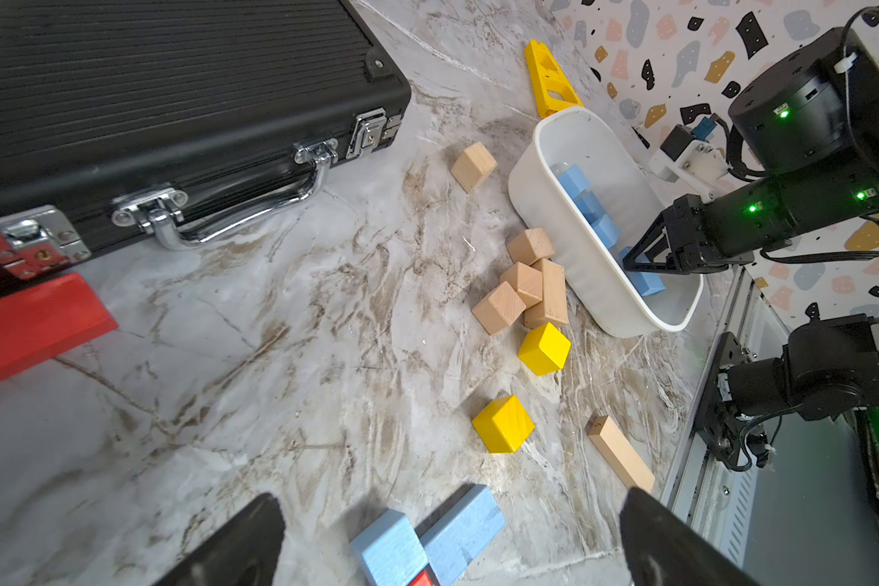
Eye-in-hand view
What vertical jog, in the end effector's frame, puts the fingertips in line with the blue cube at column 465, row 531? down: 136 mm
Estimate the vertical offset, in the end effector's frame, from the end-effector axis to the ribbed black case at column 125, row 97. up: 102 mm
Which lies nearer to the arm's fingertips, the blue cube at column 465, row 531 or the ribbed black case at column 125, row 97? blue cube
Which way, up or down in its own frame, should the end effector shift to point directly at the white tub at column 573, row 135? up
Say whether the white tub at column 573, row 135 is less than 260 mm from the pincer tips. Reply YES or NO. NO
